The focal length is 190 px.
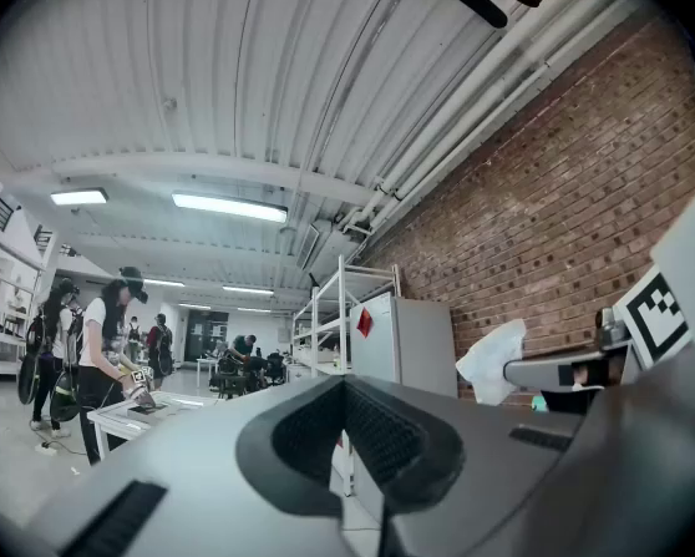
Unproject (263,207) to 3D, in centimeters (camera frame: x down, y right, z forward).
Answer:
(-68.9, -80.2, 165.5)

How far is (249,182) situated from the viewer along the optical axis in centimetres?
178.2

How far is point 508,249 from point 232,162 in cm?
226.4

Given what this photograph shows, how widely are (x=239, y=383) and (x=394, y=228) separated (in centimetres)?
363.9

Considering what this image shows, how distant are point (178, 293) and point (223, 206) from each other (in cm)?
349.1

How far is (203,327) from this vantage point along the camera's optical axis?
12.114 ft

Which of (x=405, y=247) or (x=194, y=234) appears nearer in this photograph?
(x=405, y=247)

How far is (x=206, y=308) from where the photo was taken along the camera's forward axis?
3720 mm

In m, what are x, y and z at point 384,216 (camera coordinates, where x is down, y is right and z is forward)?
(-0.627, 0.370, 1.828)

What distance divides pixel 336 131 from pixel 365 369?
1882 mm

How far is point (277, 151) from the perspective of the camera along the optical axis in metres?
1.517

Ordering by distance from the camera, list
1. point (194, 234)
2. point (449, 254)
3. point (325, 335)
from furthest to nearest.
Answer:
point (194, 234), point (325, 335), point (449, 254)

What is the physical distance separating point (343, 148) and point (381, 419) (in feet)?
6.365

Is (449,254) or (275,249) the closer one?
(449,254)

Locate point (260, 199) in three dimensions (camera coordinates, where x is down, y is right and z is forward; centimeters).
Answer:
(-95.1, -103.0, 204.2)

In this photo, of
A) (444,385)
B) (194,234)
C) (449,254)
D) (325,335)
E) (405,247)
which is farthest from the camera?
(194,234)

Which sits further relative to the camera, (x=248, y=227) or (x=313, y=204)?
(x=248, y=227)

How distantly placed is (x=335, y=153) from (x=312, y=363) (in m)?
2.298

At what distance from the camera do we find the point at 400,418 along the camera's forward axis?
0.204 feet

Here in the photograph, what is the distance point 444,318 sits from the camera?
1.164 metres

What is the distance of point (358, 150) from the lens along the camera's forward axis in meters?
1.569

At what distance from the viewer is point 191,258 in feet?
9.376

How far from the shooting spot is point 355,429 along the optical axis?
87 mm
